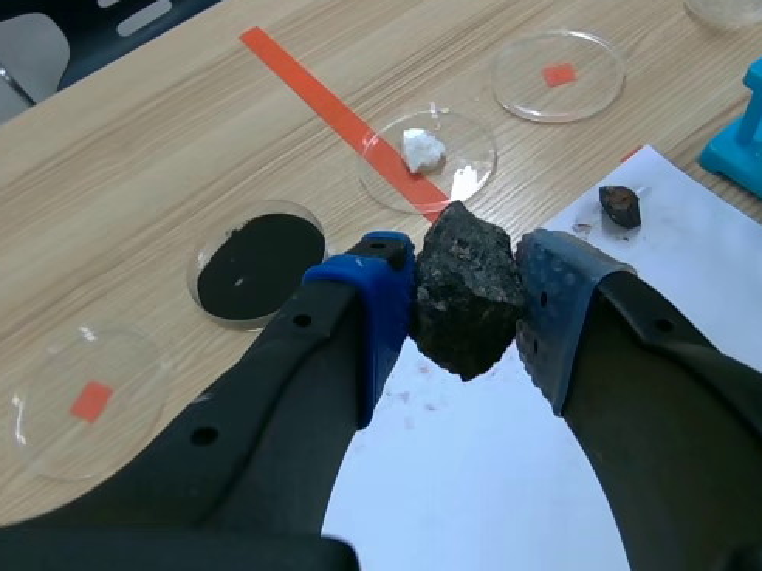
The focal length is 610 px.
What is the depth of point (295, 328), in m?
0.100
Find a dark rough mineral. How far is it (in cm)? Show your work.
Pixel: (468, 280)
Endpoints: (417, 263), (514, 324)
Span in pixels = sqrt((514 - 417)^2 + (324 - 263)^2) = 115 px
Real span ≈ 2.4 cm
Distance from the camera = focal length * real span / span in pixels = 610 * 2.4 / 115 = 12.7 cm
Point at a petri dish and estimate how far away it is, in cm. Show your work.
Pixel: (556, 75)
Endpoints: (491, 77), (623, 77)
Span in pixels = 623 - 491 = 132 px
Real span ≈ 9.2 cm
Distance from the camera = focal length * real span / span in pixels = 610 * 9.2 / 132 = 42.5 cm
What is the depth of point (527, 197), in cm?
37.9
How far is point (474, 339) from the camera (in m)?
0.130
